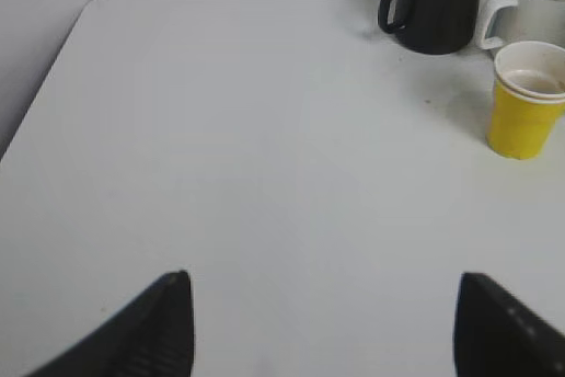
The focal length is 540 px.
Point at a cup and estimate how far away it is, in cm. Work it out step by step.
Position in the image: (540, 76)
Edges: (533, 156), (542, 42)
Apparent span = sqrt((542 - 533)^2 + (156 - 42)^2) = 114 px
Real span ≈ 9.8 cm
Depth = focal length * real span / apparent span = 540 * 9.8 / 114 = 46.4 cm
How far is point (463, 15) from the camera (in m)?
0.57
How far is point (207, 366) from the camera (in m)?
0.35
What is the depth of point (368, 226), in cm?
43.3
